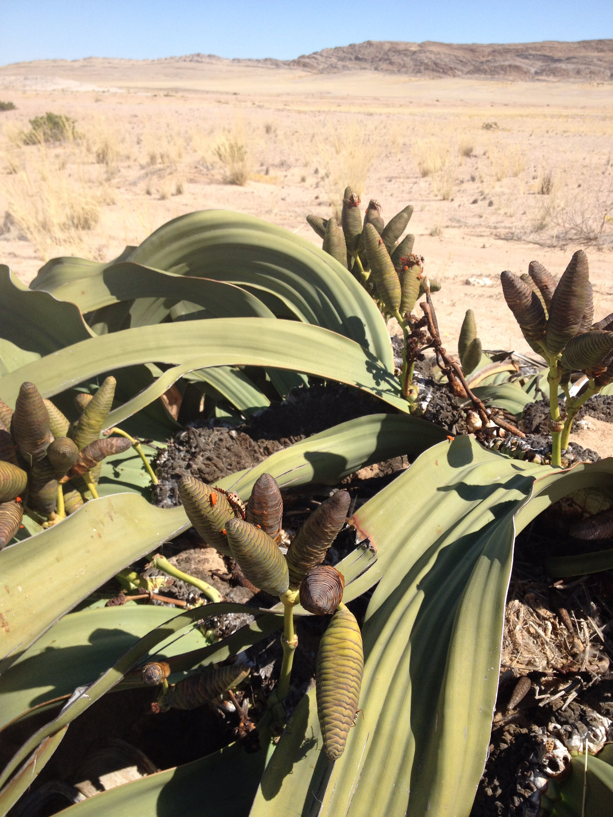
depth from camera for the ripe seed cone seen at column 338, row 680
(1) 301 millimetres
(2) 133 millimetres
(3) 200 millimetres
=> (1)
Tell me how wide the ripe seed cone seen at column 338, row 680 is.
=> 20 millimetres
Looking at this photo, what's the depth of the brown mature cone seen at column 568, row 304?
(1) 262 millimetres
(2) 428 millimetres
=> (2)
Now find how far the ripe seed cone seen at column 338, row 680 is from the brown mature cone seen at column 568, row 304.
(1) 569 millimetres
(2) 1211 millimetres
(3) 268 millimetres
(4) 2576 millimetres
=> (3)
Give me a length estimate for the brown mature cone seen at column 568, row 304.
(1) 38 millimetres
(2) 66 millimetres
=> (2)
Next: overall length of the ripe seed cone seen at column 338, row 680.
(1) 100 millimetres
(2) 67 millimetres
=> (2)
